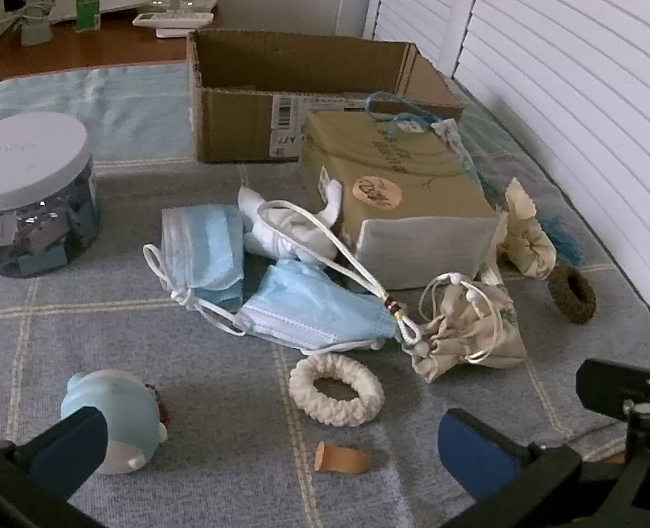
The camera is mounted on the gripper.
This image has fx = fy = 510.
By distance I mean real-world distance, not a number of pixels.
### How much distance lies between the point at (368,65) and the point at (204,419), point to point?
402 mm

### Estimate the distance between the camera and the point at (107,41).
737 mm

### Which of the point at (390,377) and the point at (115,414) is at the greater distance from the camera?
the point at (390,377)

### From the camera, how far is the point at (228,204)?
368 mm

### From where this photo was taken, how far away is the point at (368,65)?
506 mm

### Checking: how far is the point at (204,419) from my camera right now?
244 mm

